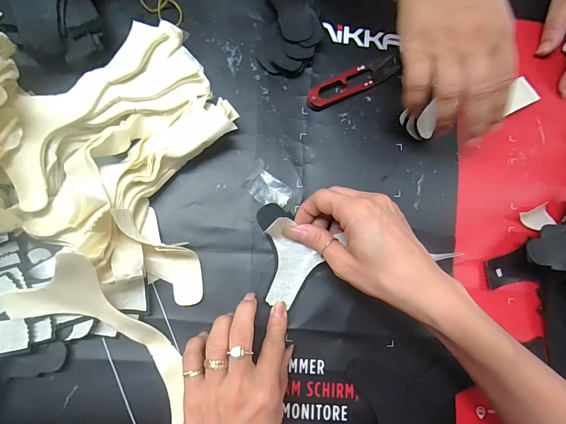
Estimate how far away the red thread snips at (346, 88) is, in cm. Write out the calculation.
Edge pixels: (307, 104), (400, 59)
Actual size ≈ 10.0 cm
Size in the image = √((400 − 307)² + (104 − 59)²) = 103 px
Focal length ≈ 320 px
Depth = focal length × actual size ÷ size in the image = 320 × 10.0 ÷ 103 = 31.1 cm
